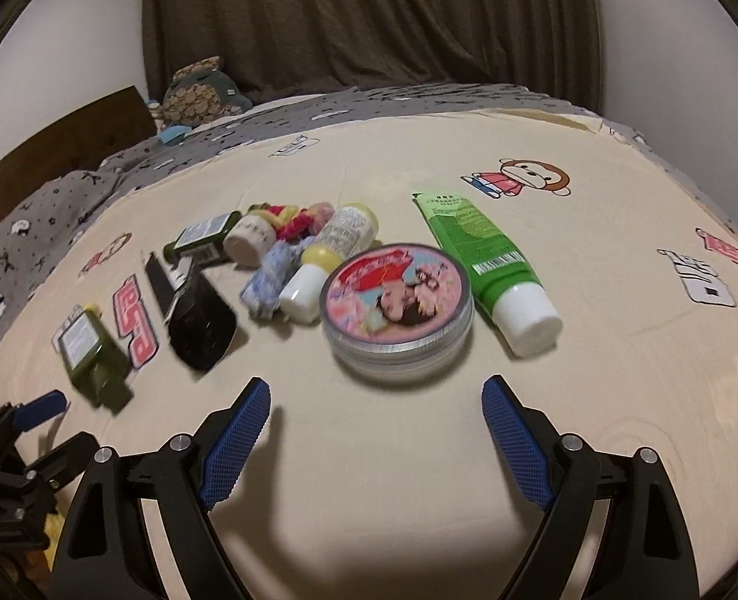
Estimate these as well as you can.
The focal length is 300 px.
measured distance the plush toy at pixel (202, 96) to the white-yellow bottle at pixel (330, 254): 172.1 centimetres.
the black box at pixel (197, 318) distance from the spot at (157, 183): 62.2 centimetres.
lens-to-black box at pixel (197, 318) distance: 14.5 centimetres.
depth at the green tube at pixel (488, 264): 15.1 centimetres.
viewer distance to the white-yellow bottle at pixel (330, 254): 16.7 centimetres.
distance camera to the round pink-lidded tin at pixel (397, 303): 12.3 centimetres.
depth of the spot at (409, 302): 12.2 centimetres.
distance camera to the plush toy at pixel (202, 96): 118.2 centimetres.
